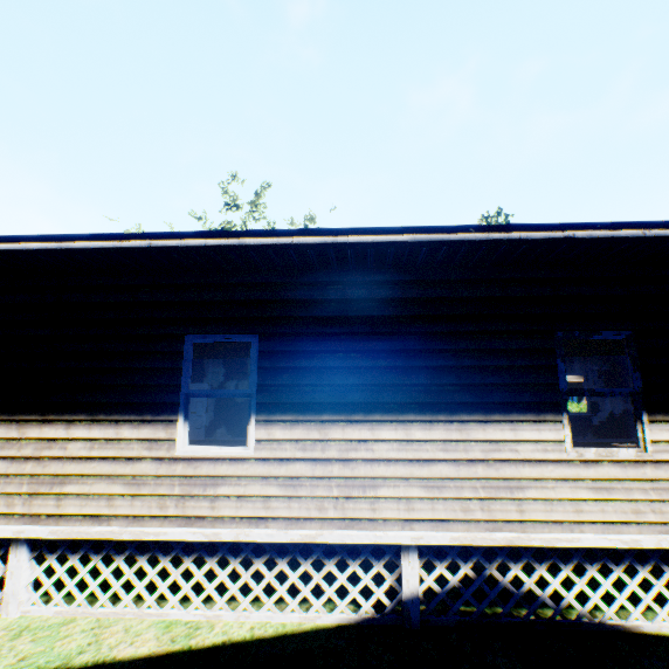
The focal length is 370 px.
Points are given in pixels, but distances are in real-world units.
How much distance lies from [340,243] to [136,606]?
5.39 m

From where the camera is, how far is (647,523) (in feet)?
14.5

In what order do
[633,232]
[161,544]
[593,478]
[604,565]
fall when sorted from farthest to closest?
[604,565], [161,544], [593,478], [633,232]

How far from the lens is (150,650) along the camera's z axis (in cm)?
422

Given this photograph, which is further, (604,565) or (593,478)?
(604,565)

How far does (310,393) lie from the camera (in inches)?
198

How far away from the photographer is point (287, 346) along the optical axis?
16.9 ft

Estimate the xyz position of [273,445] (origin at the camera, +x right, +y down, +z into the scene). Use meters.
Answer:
(-0.79, 1.44, 4.96)

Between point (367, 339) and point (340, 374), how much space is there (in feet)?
1.96

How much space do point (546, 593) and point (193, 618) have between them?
433 centimetres

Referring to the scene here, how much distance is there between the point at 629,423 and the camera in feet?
45.1

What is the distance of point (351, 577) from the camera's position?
5772 mm

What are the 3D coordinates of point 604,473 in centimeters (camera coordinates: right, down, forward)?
(335, 172, 454)

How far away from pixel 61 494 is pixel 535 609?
614cm

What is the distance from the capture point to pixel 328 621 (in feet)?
15.2

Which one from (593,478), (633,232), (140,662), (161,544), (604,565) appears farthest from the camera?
(604,565)

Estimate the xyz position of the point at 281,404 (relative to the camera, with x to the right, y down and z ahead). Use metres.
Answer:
(-0.70, 0.92, 5.03)

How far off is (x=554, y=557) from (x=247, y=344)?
8830 millimetres

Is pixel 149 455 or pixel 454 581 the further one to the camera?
pixel 149 455

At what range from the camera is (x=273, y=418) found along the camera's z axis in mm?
5014

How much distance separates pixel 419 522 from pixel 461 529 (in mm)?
518

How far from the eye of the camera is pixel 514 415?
474 centimetres

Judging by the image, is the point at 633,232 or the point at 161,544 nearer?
the point at 633,232
